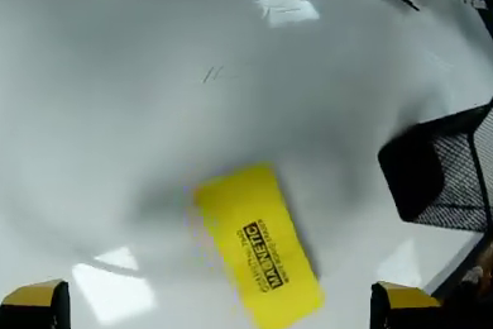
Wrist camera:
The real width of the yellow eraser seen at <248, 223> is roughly 5 cm.
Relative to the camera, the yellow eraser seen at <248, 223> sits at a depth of 16 cm.
